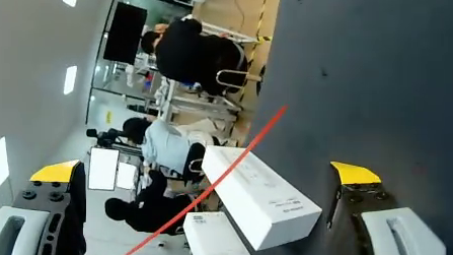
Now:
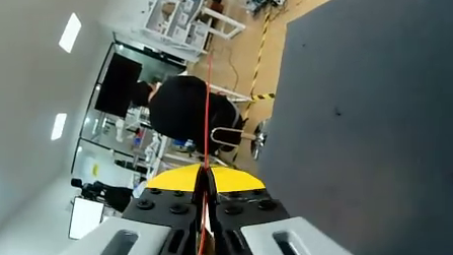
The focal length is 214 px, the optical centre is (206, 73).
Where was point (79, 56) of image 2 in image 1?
[84, 8]
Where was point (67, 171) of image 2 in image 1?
[82, 122]
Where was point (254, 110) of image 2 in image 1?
[260, 51]
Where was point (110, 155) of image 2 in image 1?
[123, 101]
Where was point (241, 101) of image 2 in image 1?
[247, 41]
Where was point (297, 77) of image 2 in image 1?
[290, 32]
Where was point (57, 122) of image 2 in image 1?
[68, 76]
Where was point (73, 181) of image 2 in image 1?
[88, 131]
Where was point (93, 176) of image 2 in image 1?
[107, 123]
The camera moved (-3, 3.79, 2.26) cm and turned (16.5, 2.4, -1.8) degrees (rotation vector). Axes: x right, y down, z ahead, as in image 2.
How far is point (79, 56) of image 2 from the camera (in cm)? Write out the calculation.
Match in image 1: (84, 8)
Lens distortion: too large to triangulate
Depth by eye ≈ 397.4 cm
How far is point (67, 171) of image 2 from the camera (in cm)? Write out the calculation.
Match in image 1: (82, 122)
Lens distortion: too large to triangulate
Depth by eye ≈ 469.2 cm
